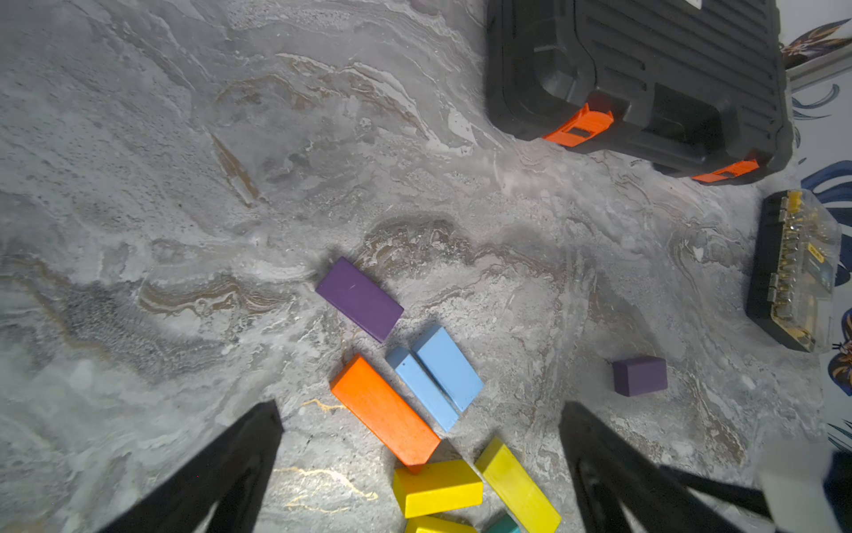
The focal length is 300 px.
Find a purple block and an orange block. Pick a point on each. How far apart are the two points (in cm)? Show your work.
Purple block: pixel (344, 287), depth: about 20.9 cm
Orange block: pixel (362, 391), depth: about 20.7 cm
Offset across the image: about 6.9 cm
Depth offset = 20.9 - 20.7 = 0.2 cm
Straight-line distance = sqrt(offset across the image^2 + depth offset^2) = sqrt(6.9^2 + 0.2^2) = 6.9 cm
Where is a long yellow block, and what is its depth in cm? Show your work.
Location: (498, 465)
Opposite edges: (503, 501), (531, 479)
Size in pixels = sqrt((531 - 503)^2 + (501 - 479)^2) = 36 px
Physical size: about 2.9 cm
Distance from the camera = focal length * physical size / size in pixels = 300 * 2.9 / 36 = 24.2 cm
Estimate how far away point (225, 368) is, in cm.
19.3
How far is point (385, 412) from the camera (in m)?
0.211
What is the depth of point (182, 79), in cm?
19.9
